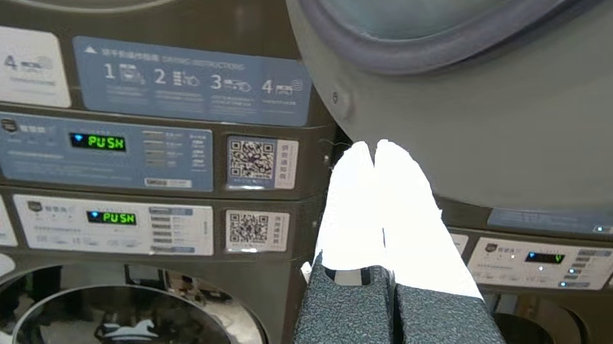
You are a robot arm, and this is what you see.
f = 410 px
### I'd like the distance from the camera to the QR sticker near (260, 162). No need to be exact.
615 millimeters

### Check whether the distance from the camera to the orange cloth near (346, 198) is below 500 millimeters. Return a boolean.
This photo doesn't show any orange cloth.

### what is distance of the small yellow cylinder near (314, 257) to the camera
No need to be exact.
This image doesn't seem to have a small yellow cylinder in it.

